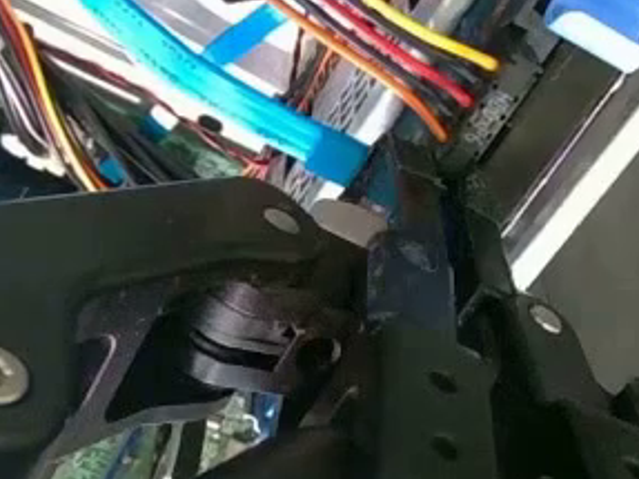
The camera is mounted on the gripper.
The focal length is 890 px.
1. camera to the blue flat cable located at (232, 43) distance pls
About 23.3cm
